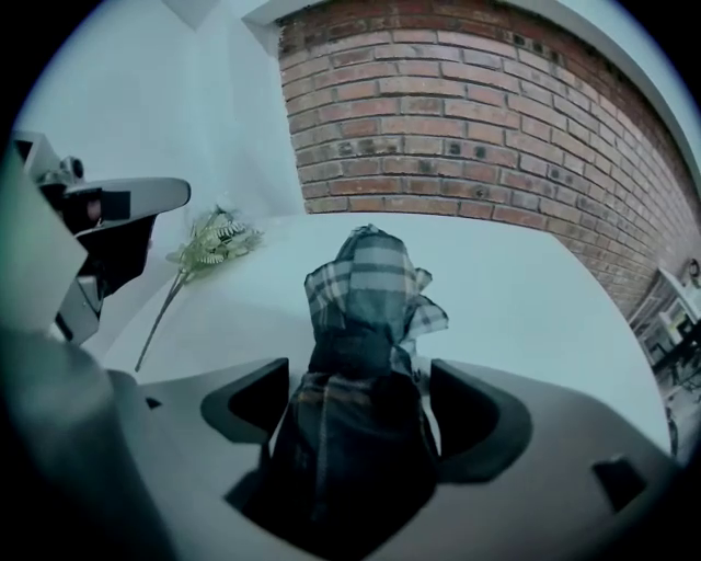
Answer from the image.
What depth does the camera see point [448, 199] at? Reply in plain English. Answer: I'd say 45.4cm.
Is the point @ [367, 296] or is point [417, 236] the farther one from the camera? Reply in plain English. Answer: Farther: point [417, 236]
What is the distance between the camera and point [330, 320]? Reply in plain English. Answer: Depth: 10.2cm.
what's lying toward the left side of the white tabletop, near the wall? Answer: a leafy green sprig with a long stem
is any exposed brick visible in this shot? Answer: yes, on the back wall
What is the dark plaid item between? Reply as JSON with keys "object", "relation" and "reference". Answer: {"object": "dark plaid item", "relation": "between", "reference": "gripper jaws"}
Of the two, point [500, 264] and point [431, 344], which is closest to the camera? Reply in plain English. Answer: That would be point [431, 344].
